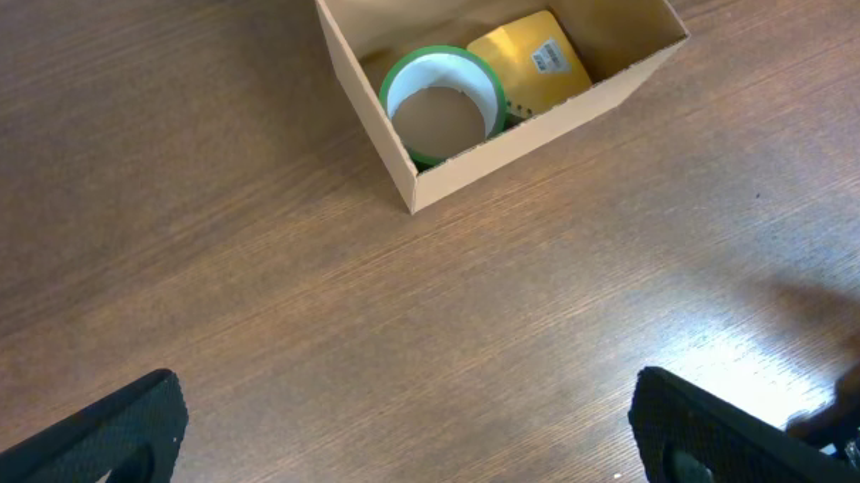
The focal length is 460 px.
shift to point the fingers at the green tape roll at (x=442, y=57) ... 2 cm to the right; 4 cm up.
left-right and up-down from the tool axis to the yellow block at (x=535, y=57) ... 10 cm to the right; 3 cm up.
